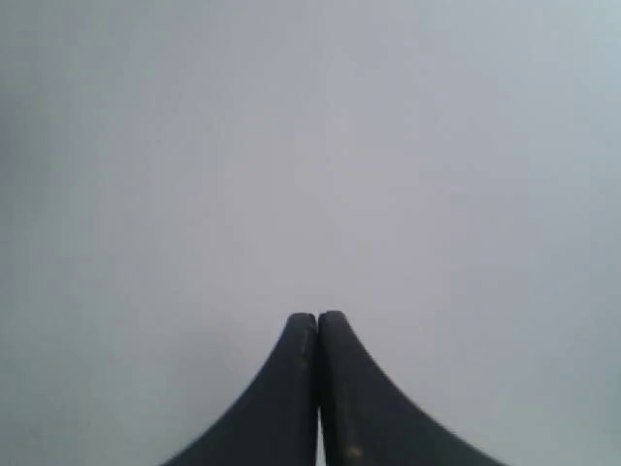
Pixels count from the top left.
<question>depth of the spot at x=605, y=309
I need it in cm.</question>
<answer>56.9</answer>
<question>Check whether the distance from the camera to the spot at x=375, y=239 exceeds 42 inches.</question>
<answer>no</answer>
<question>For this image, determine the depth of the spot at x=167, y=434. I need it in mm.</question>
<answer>543</answer>
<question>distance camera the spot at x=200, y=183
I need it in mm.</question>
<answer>560</answer>
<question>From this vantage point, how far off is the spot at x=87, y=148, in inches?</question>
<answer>22.0</answer>
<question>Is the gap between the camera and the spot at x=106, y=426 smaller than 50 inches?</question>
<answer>yes</answer>
